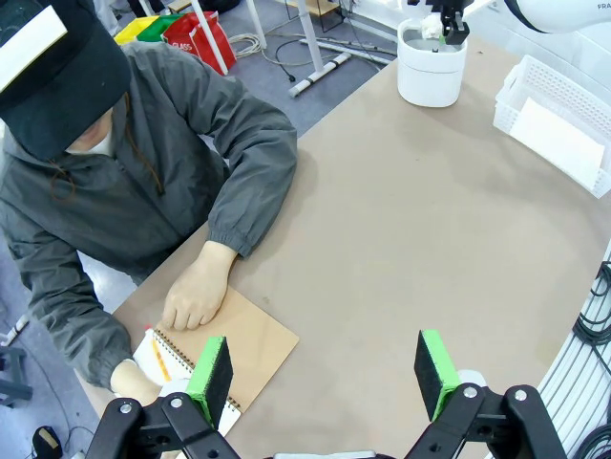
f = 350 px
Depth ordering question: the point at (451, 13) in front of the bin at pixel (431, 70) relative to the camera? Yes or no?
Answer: yes
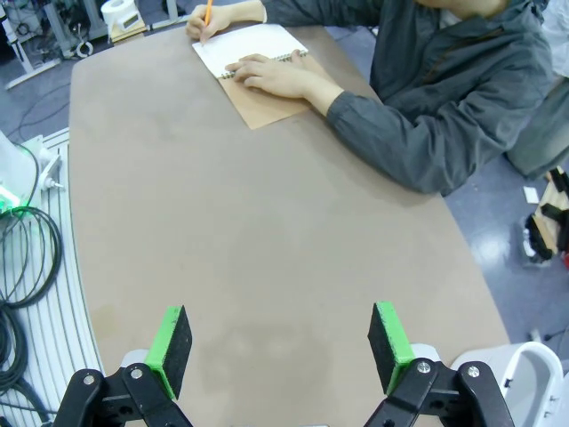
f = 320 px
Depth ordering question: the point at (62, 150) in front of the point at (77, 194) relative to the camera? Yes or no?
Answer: no
